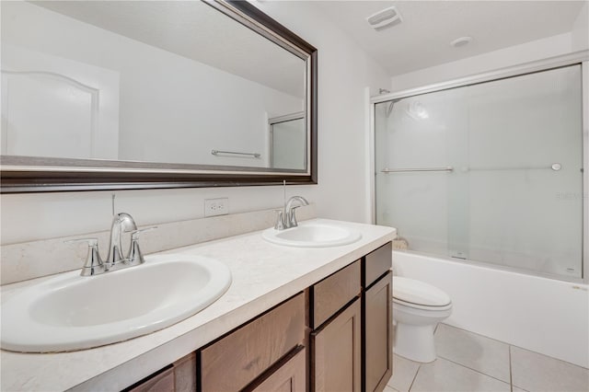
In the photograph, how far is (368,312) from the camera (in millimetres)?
1028

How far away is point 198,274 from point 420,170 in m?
2.07

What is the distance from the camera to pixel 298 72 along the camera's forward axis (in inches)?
58.9

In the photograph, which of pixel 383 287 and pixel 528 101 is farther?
pixel 528 101

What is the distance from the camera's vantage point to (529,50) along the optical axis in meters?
2.14

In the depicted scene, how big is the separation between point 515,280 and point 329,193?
134 centimetres

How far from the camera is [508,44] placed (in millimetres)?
2154

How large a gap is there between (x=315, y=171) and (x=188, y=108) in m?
0.84

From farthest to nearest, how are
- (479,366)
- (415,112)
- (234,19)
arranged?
(415,112) > (479,366) > (234,19)

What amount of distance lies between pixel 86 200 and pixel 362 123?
207 centimetres

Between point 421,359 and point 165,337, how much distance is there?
1647 millimetres

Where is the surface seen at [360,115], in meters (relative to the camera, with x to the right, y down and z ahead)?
(0.59, -0.72, 2.22)

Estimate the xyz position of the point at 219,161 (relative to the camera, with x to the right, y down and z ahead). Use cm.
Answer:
(-34, -15, 111)

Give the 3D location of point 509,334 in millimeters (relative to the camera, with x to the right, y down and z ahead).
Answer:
(1428, 921, 1646)

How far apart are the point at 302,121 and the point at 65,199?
3.84 ft

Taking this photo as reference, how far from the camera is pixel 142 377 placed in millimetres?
388

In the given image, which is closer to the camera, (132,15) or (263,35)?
(132,15)

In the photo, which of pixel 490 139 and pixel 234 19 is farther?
pixel 490 139

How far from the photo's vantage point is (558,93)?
1647 mm

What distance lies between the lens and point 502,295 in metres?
1.67

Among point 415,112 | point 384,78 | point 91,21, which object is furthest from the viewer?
point 384,78

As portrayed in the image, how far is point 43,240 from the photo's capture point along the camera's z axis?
67 cm

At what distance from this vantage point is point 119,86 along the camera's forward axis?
2.67 ft
